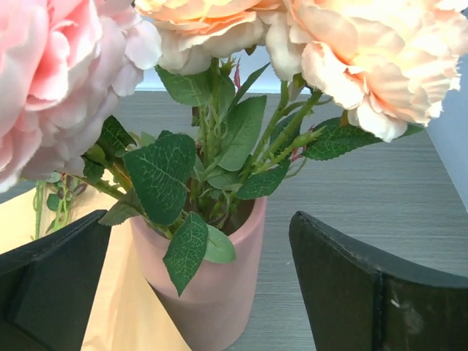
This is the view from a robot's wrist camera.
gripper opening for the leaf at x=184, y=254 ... 1.9 cm
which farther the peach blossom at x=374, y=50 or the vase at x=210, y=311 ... the vase
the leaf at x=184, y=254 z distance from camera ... 16.4 cm
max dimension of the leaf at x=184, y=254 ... 3.6 cm
